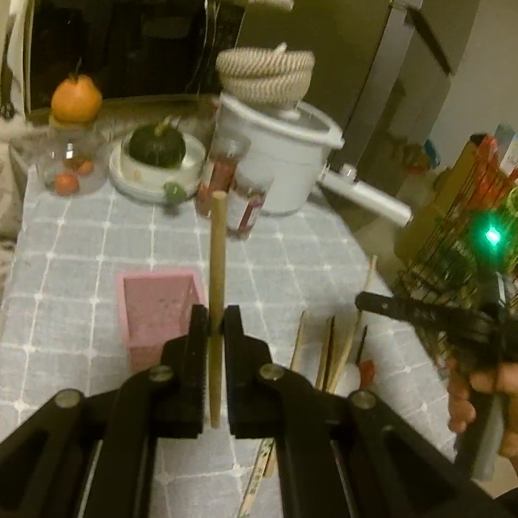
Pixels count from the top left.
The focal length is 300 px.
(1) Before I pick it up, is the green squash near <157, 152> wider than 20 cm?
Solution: no
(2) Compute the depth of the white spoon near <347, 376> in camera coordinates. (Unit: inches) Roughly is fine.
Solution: 12 in.
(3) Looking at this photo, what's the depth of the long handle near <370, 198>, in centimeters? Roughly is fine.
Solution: I'd estimate 51 cm.
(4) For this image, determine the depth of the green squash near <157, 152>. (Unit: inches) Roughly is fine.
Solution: 18 in.
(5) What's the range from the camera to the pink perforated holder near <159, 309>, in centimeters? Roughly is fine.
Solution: Its depth is about 31 cm.
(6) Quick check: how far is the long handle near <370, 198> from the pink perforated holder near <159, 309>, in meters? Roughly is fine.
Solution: About 0.44 m.
